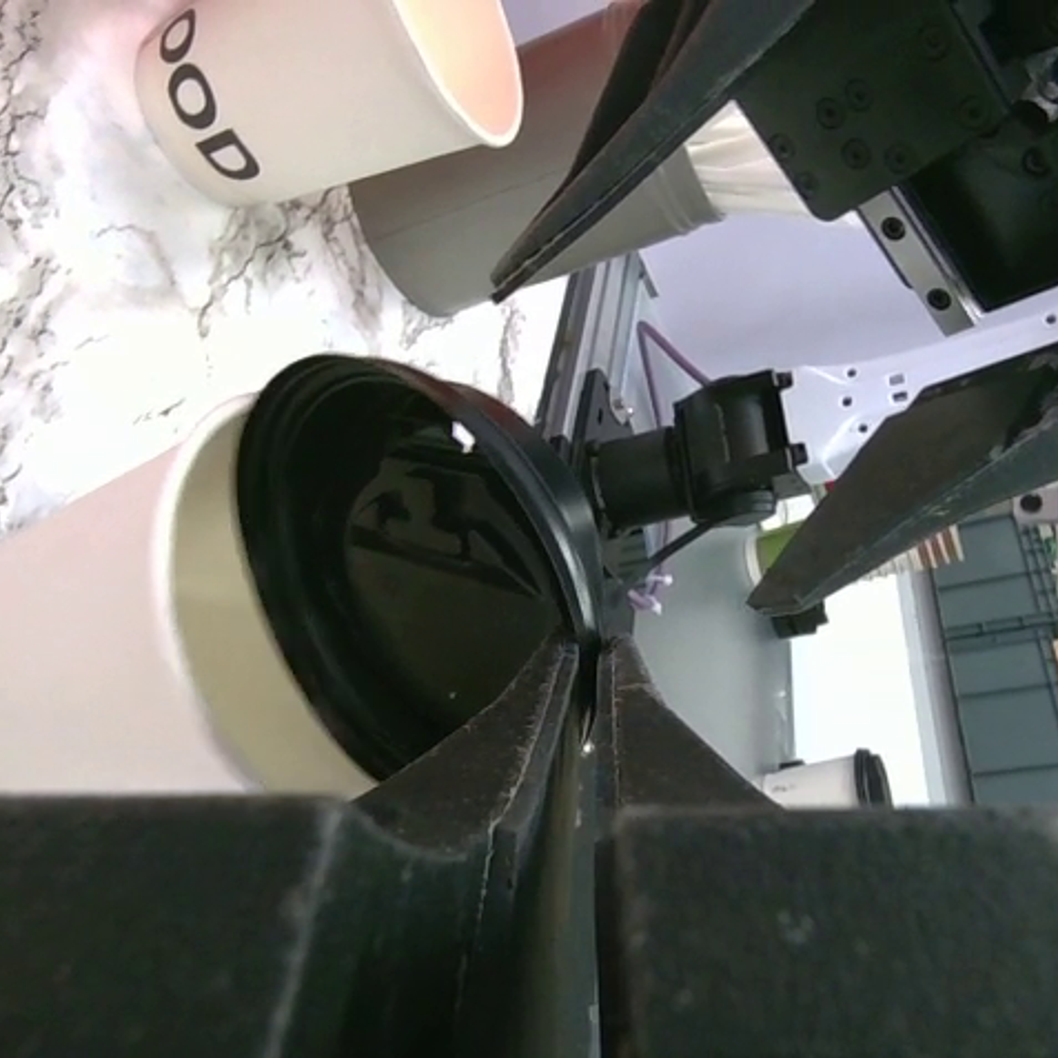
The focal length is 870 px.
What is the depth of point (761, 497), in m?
0.529
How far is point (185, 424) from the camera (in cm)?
28.8
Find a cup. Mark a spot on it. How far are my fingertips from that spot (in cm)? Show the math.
Where the fingertips would meet: pixel (589, 652), depth: about 14.9 cm
Cup: pixel (278, 100), depth: about 27.9 cm
Forward = object depth - fingertip depth = 27.9 - 14.9 = 13.0 cm
Right of the fingertips: about -10.7 cm
Down from the fingertips: about -16.2 cm
Straight-line distance = sqrt(forward^2 + right^2 + down^2) = sqrt(13.0^2 + (-10.7)^2 + (-16.2)^2) = 23.4 cm
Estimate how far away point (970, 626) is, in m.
2.602
